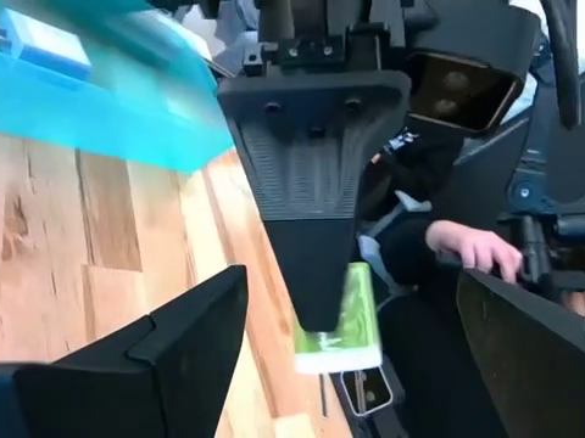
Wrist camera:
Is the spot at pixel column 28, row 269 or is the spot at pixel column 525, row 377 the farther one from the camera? The spot at pixel column 28, row 269 lies farther out.
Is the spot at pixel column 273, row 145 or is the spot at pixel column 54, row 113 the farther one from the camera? The spot at pixel column 54, row 113 lies farther out.
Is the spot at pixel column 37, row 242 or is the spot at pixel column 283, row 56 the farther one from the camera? The spot at pixel column 37, row 242 lies farther out.
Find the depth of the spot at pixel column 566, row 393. It's 0.063m away.
